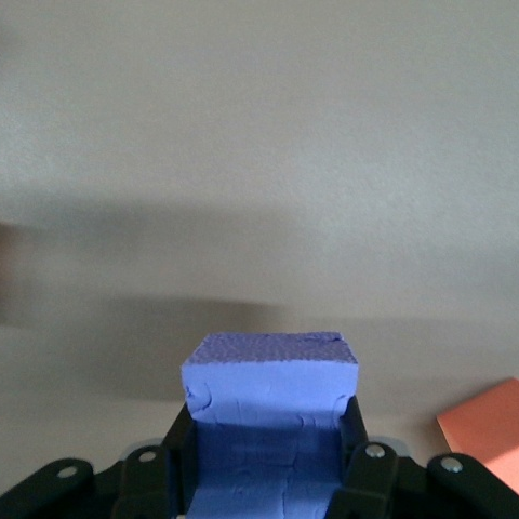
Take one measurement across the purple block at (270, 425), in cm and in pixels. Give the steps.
Physical size: about 4.5 cm
Edges: (197, 426), (337, 425)
Size in the image = sqrt((337 - 197)^2 + (426 - 425)^2) = 140 px
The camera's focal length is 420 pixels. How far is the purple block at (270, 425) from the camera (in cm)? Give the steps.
Distance from the camera = focal length * physical size / size in the image = 420 * 4.5 / 140 = 13.5 cm
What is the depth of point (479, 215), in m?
0.270
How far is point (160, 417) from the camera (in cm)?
26.8
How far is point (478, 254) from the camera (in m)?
0.273
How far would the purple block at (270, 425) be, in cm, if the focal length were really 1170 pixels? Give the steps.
Distance from the camera = focal length * physical size / size in the image = 1170 * 4.5 / 140 = 37.6 cm
